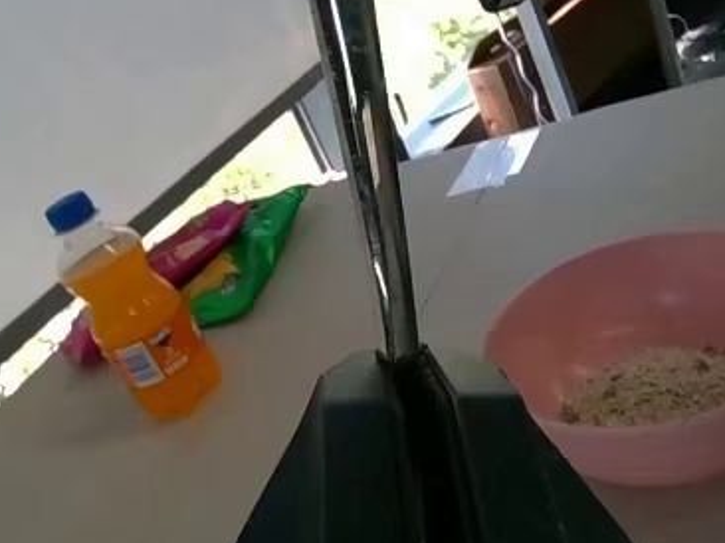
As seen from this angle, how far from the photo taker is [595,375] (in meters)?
0.36

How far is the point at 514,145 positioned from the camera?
675mm

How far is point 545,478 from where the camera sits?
0.07 m

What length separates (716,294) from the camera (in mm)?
347

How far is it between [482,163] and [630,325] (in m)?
0.33

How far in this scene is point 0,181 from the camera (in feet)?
2.73

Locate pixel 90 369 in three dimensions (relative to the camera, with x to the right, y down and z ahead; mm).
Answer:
(-226, 82, 640)

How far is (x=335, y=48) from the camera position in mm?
88

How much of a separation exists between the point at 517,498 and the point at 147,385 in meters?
0.46

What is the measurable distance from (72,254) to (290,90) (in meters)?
0.83

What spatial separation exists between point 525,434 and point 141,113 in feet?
3.27

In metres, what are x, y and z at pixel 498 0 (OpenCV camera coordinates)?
(0.027, -0.055, 0.163)

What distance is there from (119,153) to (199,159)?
13.6cm

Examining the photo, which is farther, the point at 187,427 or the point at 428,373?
the point at 187,427

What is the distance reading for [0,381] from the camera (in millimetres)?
806

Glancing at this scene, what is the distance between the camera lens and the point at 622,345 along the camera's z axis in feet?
1.20

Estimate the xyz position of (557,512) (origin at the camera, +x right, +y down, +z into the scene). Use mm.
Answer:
(17, 21, 67)

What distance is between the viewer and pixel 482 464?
0.07 metres

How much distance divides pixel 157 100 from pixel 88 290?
0.61 m
